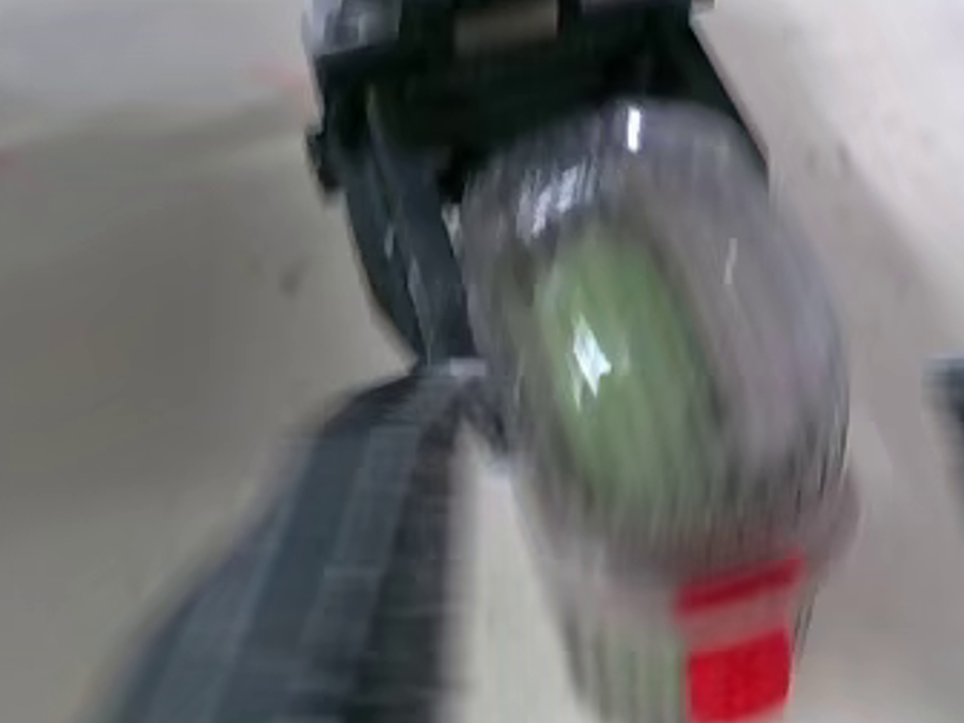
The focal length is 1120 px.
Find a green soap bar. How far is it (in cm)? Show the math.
Pixel: (621, 357)
Edge pixels: (590, 230), (661, 517)
Apparent size = √((661 − 590)² + (517 − 230)²) = 296 px
Physical size ≈ 3.5 cm
Depth = focal length × physical size ÷ apparent size = 1120 × 3.5 ÷ 296 = 13.2 cm
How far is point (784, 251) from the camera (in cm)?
13.7
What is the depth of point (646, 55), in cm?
20.2
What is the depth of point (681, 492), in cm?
12.0
